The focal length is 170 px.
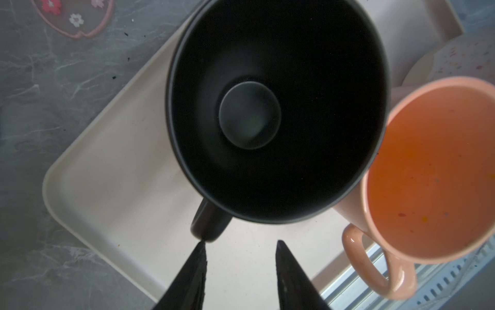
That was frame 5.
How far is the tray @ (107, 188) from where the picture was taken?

The distance between the lens and the tray @ (107, 188) is 6.5 in.

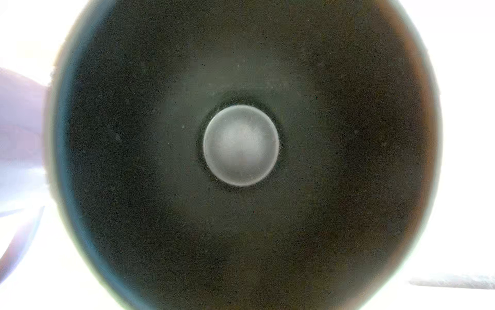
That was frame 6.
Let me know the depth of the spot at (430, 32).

The camera sees the spot at (430, 32) at a depth of 5.8 in.

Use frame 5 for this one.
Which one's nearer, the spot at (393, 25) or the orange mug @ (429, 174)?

Looking at the spot at (393, 25) and the orange mug @ (429, 174), what sits nearer the lens is the orange mug @ (429, 174).

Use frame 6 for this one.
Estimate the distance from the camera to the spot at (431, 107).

The distance between the lens and the spot at (431, 107) is 2.1 in.

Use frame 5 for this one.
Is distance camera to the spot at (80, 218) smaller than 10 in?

Yep

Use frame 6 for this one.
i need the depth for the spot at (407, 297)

In camera coordinates, the spot at (407, 297) has a depth of 5.7 in.

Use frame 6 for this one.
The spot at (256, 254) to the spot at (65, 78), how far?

Between the spot at (256, 254) and the spot at (65, 78), the distance is 3.6 in.

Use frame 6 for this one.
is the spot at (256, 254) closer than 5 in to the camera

Yep

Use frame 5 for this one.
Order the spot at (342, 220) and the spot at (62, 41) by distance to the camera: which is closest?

Between the spot at (342, 220) and the spot at (62, 41), the lens is nearest to the spot at (62, 41).

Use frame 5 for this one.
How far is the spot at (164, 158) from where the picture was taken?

Looking through the camera, the spot at (164, 158) is about 6.6 in away.

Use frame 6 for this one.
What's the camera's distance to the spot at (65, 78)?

The distance from the camera to the spot at (65, 78) comes out to 1.9 in.

